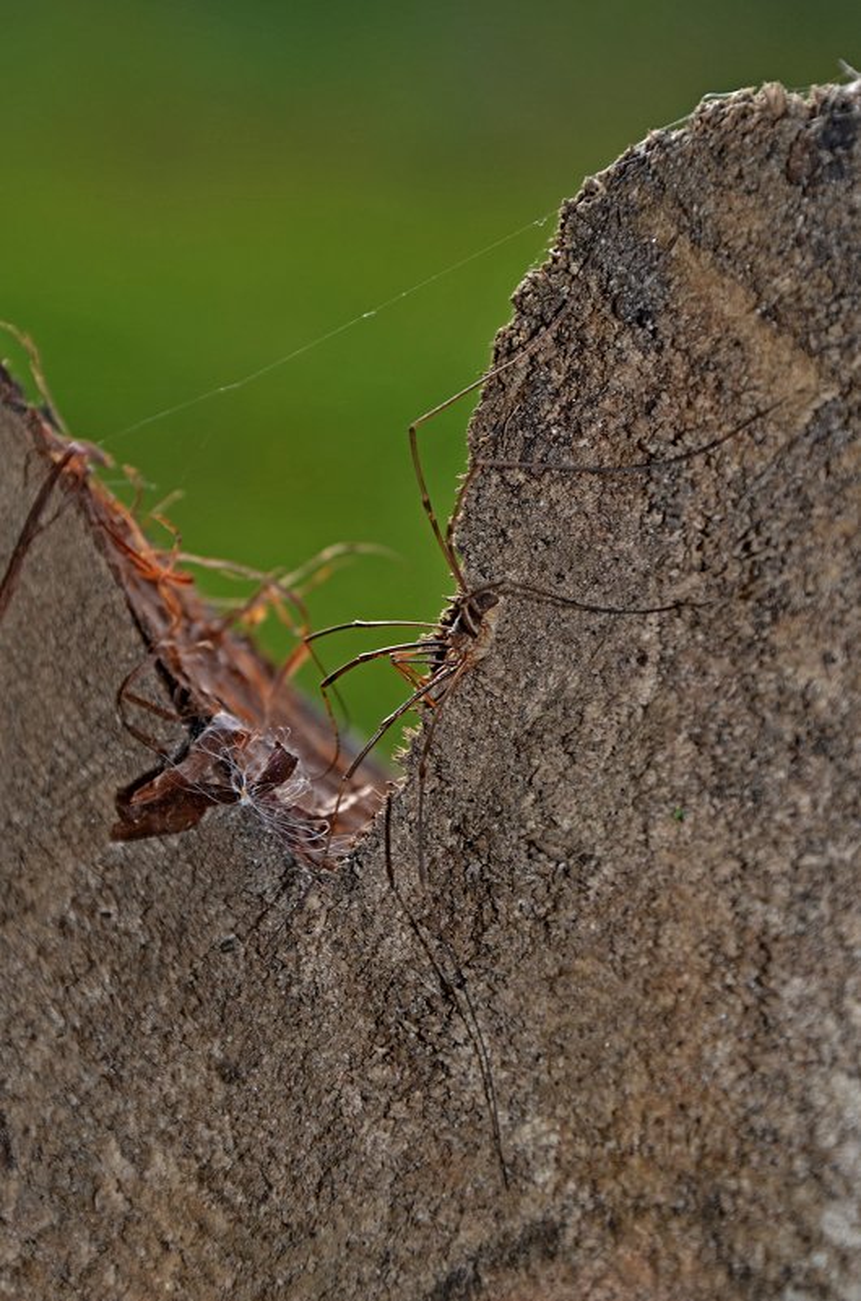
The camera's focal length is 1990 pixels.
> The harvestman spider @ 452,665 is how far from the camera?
It's 12.1 cm away.
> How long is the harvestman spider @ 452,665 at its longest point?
Roughly 5.2 cm at its longest.
